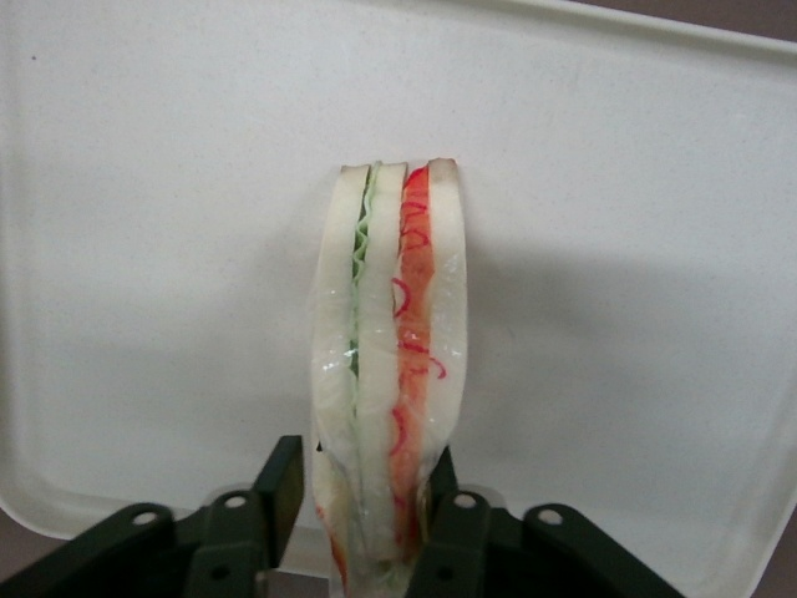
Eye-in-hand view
**Determine the left-right offset of the tray near (150, 249) from the fingertips.
A) 4 in right
B) 4 in left**
B

**Measure how far the sandwich near (392, 360) is from the gripper's fingertips.
A) 2 in
B) 1 in**
A

**Advance the TCP 4 in along its approach direction: would it remain short of the tray near (150, 249)?
A) Yes
B) No**
B

